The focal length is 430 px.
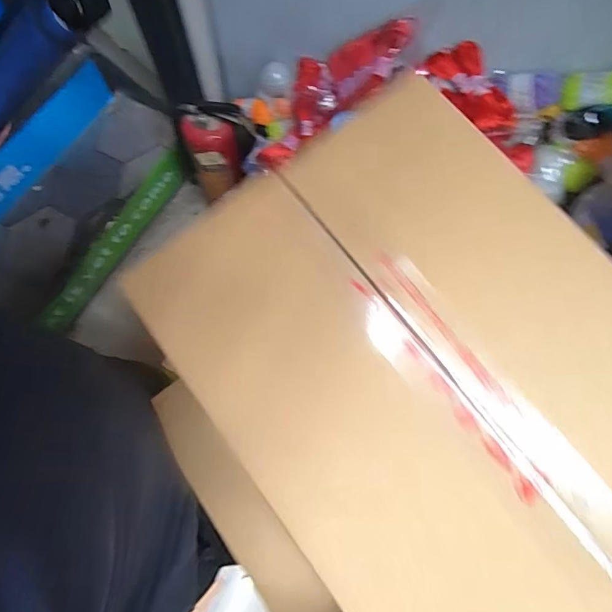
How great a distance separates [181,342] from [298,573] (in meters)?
0.331

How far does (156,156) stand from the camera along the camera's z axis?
1.176 meters

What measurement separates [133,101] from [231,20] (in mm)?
489

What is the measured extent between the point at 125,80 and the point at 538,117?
1071mm

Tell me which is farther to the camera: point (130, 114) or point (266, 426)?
point (130, 114)

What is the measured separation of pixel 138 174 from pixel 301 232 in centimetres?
111.7

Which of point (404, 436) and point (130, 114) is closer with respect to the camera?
point (404, 436)

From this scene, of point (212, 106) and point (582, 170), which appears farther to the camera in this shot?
point (212, 106)

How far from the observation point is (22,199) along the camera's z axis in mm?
1079

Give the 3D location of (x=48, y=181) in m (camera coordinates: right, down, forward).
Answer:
(-0.703, -0.343, 1.111)

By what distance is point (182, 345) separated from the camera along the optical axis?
0.214m

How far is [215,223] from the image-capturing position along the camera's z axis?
8.38 inches

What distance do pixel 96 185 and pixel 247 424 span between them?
113.9 centimetres

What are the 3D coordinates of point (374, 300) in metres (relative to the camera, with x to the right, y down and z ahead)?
(0.032, -0.005, 0.206)

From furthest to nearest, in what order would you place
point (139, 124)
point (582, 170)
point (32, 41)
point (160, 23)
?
point (139, 124)
point (160, 23)
point (582, 170)
point (32, 41)

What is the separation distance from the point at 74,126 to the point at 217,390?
121.9 centimetres

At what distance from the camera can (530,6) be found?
56.6 cm

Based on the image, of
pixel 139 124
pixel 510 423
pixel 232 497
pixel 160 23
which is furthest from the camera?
pixel 139 124

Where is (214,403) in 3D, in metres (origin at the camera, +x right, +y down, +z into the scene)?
(-0.044, 0.044, 0.214)

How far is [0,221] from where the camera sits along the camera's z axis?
1.051 m

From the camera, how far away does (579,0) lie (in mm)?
541

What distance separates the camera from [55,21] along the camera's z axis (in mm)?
253

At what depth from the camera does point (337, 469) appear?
0.680 feet
